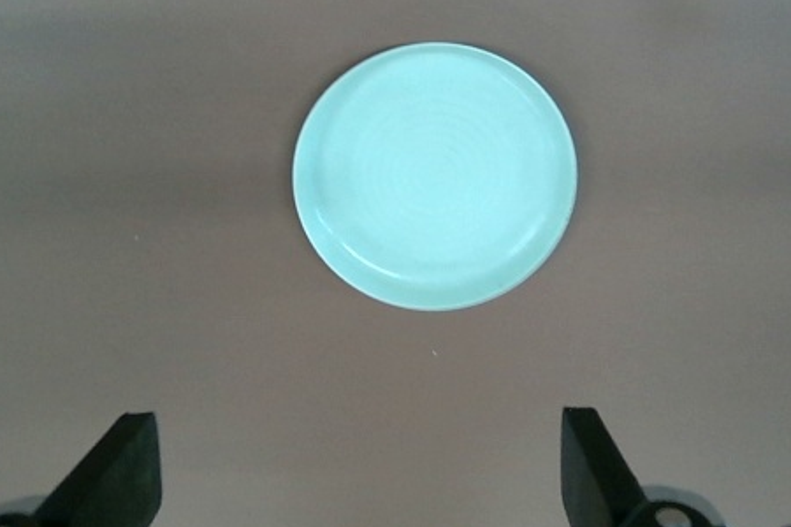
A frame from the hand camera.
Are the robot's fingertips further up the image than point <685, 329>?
no
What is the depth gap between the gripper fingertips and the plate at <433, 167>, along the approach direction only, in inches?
11.7
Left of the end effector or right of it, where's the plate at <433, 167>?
right
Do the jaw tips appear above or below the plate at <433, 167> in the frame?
below
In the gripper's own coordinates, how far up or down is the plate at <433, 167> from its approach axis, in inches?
up: 1.4
